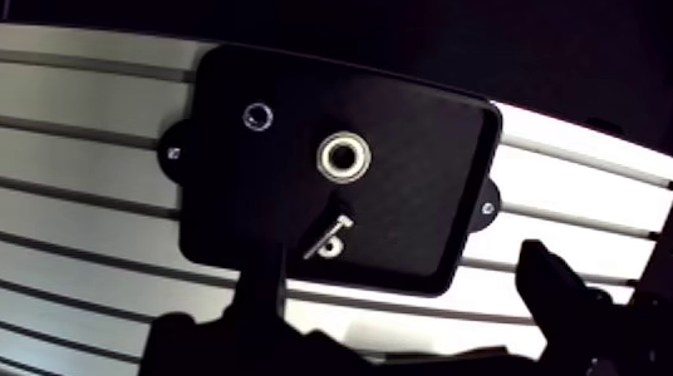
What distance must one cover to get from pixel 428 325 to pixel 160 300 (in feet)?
0.719

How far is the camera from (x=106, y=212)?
0.328 m

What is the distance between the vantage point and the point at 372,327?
0.379 metres

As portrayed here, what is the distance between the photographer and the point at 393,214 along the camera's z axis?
13.28 inches

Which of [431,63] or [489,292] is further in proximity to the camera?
[431,63]

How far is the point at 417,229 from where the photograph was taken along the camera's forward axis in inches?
13.51

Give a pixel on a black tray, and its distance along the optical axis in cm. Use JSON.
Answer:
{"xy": [428, 147], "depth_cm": 32.1}

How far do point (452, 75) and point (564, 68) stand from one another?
1.162 feet

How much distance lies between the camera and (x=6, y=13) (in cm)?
109.3

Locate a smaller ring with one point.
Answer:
[256,117]

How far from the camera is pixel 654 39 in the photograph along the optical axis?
1.238 m

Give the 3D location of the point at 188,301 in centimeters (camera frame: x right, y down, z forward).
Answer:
(-11.6, 8.9, 35.9)

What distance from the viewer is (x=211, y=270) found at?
350 millimetres

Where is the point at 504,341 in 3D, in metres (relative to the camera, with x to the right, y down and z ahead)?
(0.151, 0.136, 0.397)

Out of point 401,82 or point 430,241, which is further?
point 430,241

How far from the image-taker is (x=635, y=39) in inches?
48.81

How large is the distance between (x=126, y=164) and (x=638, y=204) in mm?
412

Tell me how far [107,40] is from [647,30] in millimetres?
1527

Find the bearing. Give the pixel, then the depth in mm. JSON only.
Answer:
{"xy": [347, 154], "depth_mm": 317}

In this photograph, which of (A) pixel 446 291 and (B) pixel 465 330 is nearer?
(A) pixel 446 291

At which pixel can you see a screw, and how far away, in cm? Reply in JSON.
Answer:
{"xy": [334, 243], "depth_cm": 33.9}
